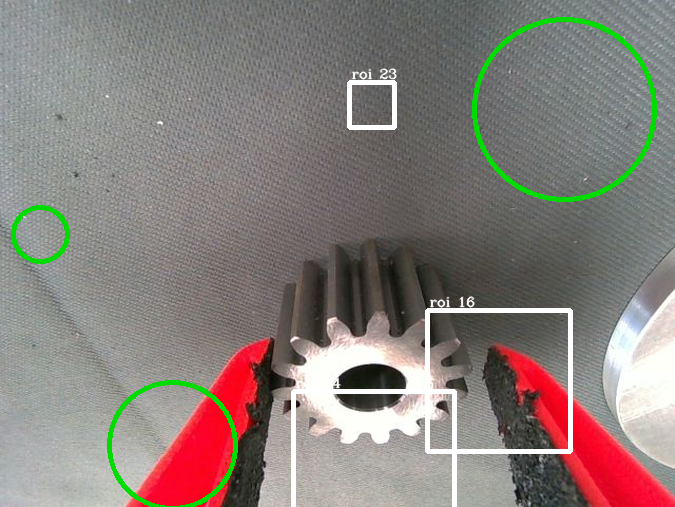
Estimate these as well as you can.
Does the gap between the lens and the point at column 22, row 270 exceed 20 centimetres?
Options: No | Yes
No

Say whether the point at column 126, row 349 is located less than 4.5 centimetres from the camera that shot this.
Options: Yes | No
No

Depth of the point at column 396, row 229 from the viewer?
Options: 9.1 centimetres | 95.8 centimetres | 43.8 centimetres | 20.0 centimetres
9.1 centimetres

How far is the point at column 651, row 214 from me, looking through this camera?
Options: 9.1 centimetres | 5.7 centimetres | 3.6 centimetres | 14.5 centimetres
9.1 centimetres

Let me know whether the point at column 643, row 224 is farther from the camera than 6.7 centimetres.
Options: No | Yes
Yes

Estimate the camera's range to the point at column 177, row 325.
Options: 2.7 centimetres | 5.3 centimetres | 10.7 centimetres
10.7 centimetres

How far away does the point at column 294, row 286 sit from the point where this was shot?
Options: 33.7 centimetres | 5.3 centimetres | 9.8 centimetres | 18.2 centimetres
9.8 centimetres

